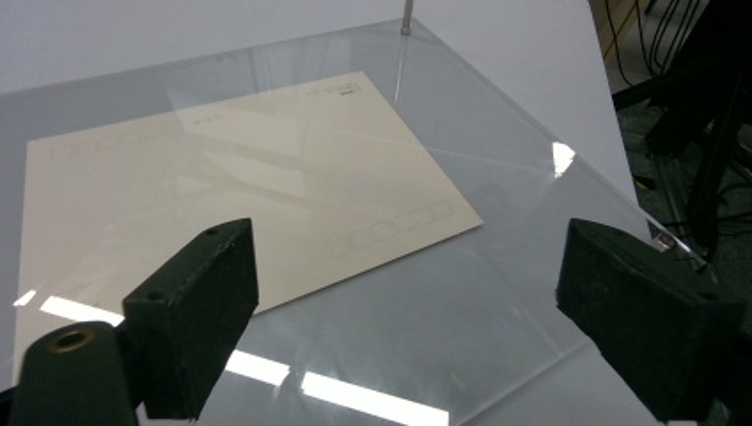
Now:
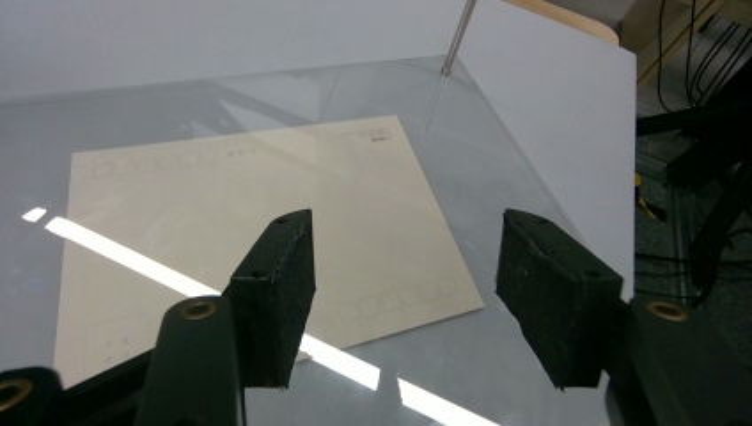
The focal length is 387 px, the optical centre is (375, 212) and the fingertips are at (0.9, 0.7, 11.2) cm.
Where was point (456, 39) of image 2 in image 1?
[408, 2]
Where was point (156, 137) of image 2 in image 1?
[118, 118]
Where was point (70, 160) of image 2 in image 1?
[26, 148]
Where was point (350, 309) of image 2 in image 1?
[340, 244]
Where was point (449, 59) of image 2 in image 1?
[406, 19]
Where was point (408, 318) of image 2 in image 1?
[404, 244]
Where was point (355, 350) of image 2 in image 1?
[351, 283]
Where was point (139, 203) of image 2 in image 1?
[101, 177]
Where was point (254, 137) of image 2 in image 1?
[220, 106]
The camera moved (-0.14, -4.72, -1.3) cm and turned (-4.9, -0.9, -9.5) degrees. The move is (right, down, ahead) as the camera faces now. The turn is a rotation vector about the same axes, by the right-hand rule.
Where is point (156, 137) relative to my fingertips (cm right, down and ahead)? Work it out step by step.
In image 1: (118, 118)
Lens distortion: small
Corrected for the turn = (118, 118) rotated by (4.9, 0.9, 9.5) degrees = (141, 41)
Parallax in y = 41 − 137 = -96 px
Pixels from centre = 41 − 212 = -171 px
Depth = (focal length × move down − pixels from centre × move ahead) ÷ parallax = (387 × (-4.72) − (-171) × (-1.3)) ÷ (-96) = (-1826.64 − 222.3) ÷ (-96) = -2048.94 ÷ (-96) = 21.3 cm
Right of the camera = (x − centre x) × depth ÷ focal length = (156 − 375) × 21.3 ÷ 387 = -12.1 cm
Down from the camera = (y − centre y) × depth ÷ focal length = (137 − 212) × 21.3 ÷ 387 = -4.1 cm
From the fingertips = (right, down, depth) − fingertips = (-12.1, -4.1, 21.3) − (0.9, 0.7, 11.2) = (-13.0, -4.8, 10.1) cm
Would closing now pinch that exact spot? no
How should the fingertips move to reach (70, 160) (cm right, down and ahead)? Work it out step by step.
In image 1: (26, 148)
Lens distortion: small
Corrected for the turn = (26, 148) rotated by (4.9, 0.9, 9.5) degrees = (47, 57)
Parallax in y = 57 − 160 = -103 px
Pixels from centre = 57 − 212 = -155 px
Depth = (focal length × move down − pixels from centre × move ahead) ÷ parallax = (387 × (-4.72) − (-155) × (-1.3)) ÷ (-103) = (-1826.64 − 201.5) ÷ (-103) = -2028.14 ÷ (-103) = 19.7 cm
Right of the camera ≈ -15.7 cm
Down from the camera ≈ -2.7 cm
From the fingertips = (right, down, depth) − fingertips = (-15.7, -2.7, 19.7) − (0.9, 0.7, 11.2) = (-16.6, -3.4, 8.5) cm
Would closing now pinch that exact spot? no
